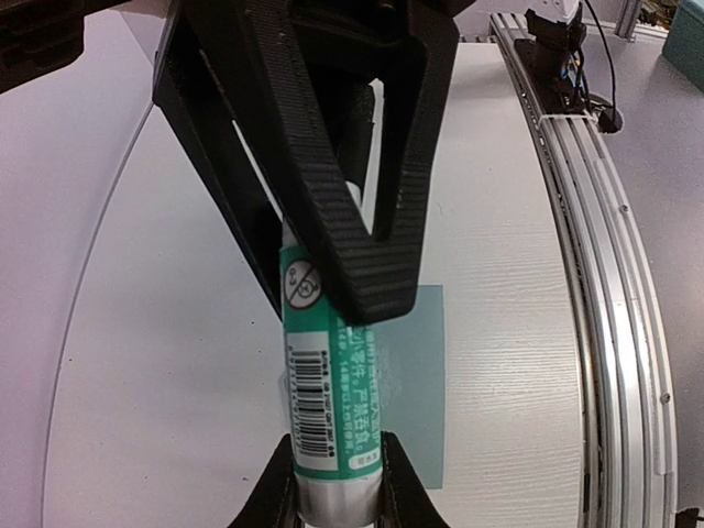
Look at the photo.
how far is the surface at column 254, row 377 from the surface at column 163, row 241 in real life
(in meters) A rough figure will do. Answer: roughly 0.26 m
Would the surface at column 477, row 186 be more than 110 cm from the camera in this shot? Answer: no
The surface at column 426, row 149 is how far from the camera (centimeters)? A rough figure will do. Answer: roughly 8 cm
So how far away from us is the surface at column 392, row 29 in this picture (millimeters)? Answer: roughly 79 mm
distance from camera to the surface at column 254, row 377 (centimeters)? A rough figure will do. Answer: roughly 40 cm
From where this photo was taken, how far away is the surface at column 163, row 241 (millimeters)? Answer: roughly 515 mm
